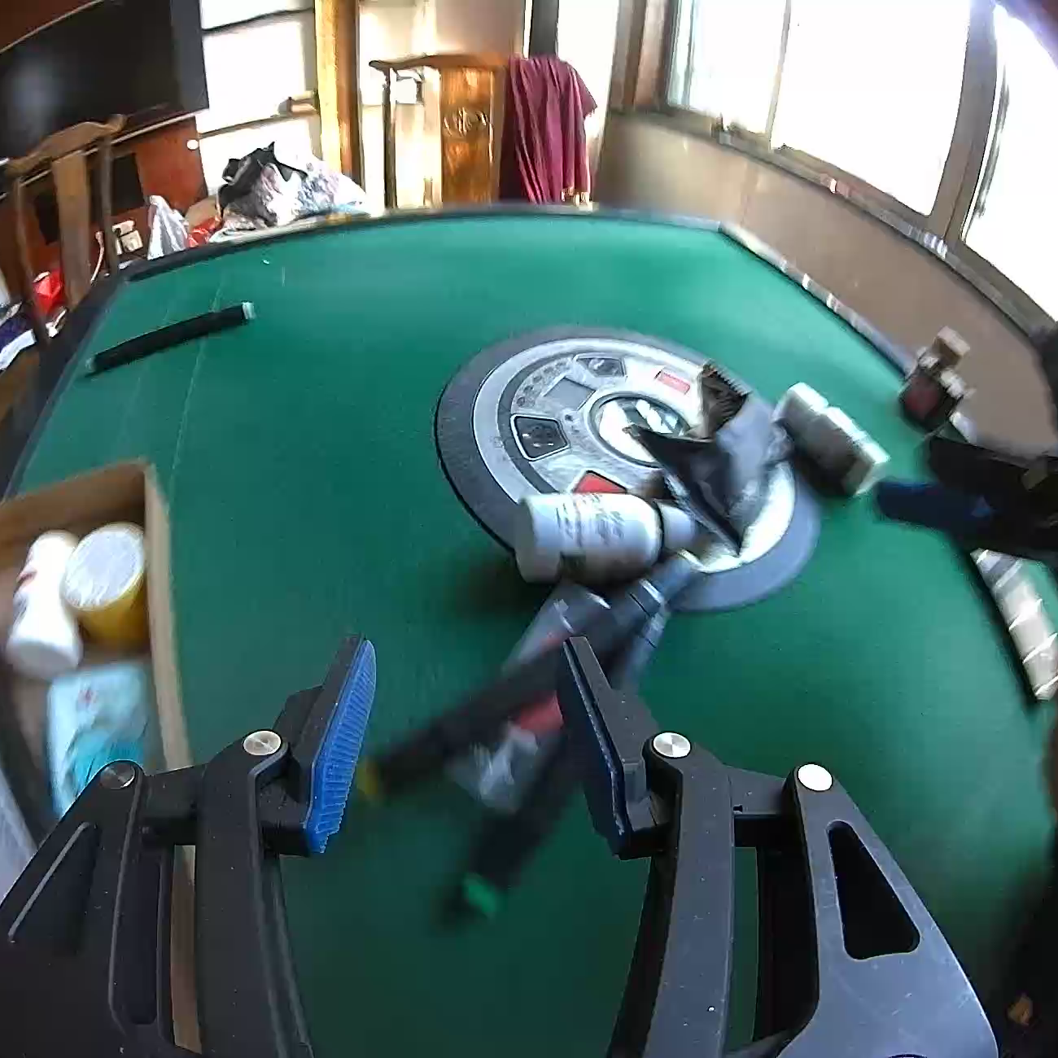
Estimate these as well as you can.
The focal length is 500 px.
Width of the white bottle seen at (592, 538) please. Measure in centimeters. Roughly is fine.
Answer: Around 3 cm.
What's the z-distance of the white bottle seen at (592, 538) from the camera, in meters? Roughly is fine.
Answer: Around 0.18 m.
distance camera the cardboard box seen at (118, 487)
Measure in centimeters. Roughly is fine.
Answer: Around 20 cm.
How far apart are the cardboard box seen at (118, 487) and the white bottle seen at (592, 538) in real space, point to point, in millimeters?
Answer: Around 212 mm.
